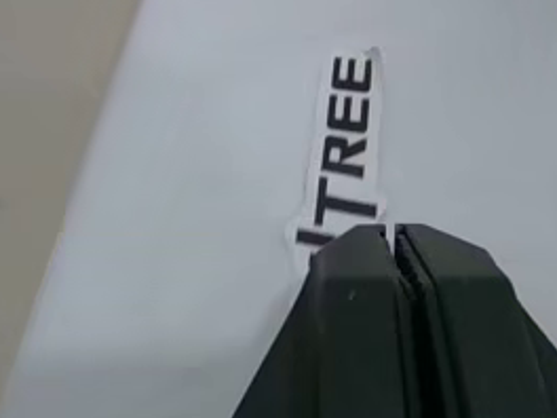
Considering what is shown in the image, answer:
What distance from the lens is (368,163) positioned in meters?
0.115

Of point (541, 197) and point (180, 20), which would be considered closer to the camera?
point (541, 197)

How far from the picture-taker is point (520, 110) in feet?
0.376

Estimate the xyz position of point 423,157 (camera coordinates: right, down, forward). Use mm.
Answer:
(20, -7, 113)

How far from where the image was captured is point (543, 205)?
10.3 cm

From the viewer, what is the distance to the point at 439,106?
118 mm

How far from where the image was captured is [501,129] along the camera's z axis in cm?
11.3

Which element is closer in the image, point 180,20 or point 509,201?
point 509,201

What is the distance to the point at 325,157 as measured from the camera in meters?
0.118

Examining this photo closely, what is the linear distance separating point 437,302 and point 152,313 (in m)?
0.048

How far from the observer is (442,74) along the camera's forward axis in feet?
0.400

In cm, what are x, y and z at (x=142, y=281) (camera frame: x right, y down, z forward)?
(-1.8, 1.0, 11.3)

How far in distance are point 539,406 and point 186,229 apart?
0.207 ft

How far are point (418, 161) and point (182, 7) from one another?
5.9cm

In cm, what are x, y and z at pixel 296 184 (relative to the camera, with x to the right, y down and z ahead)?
(0.3, -0.3, 11.6)

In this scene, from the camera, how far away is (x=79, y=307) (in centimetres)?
11.3

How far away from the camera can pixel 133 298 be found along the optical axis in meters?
0.111

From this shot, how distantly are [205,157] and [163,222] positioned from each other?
12 mm

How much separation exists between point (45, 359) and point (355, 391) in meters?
0.059
